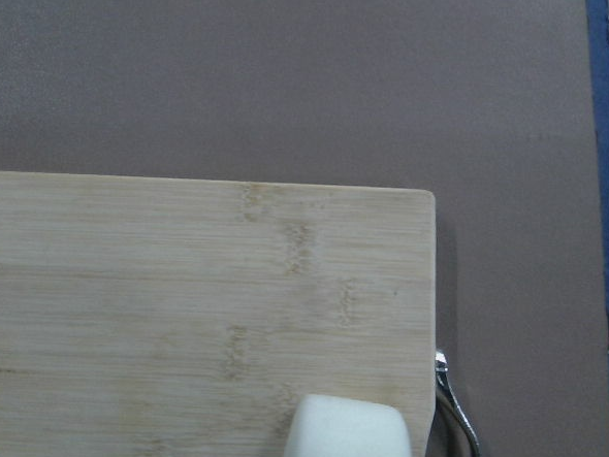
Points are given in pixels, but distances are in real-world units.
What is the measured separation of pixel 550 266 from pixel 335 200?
92 mm

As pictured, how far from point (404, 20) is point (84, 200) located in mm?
152

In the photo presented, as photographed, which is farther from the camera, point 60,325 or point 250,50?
point 250,50

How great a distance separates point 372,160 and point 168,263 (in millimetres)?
91

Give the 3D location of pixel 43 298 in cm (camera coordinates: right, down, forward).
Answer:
(-9.5, 2.6, 17.3)

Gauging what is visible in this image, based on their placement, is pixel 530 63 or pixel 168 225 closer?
pixel 168 225

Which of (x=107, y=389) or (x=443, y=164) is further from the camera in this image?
(x=443, y=164)

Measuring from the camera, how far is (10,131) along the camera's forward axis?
19.9 centimetres

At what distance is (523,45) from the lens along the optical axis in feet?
0.683

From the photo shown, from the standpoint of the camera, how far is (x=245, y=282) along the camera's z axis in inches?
6.88

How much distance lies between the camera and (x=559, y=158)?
200 mm

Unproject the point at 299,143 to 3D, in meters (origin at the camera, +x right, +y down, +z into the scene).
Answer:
(-0.002, -0.035, 0.200)

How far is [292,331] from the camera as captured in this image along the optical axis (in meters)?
0.172

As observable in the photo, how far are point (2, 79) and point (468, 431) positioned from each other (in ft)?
0.772

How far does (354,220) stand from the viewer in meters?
0.179

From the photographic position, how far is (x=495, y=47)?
0.682ft

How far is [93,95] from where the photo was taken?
202 mm

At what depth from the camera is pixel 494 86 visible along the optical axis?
205 mm

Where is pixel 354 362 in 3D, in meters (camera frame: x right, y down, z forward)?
(0.018, 0.048, 0.170)

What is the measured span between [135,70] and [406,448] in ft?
0.586

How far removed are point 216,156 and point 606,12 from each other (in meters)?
0.181
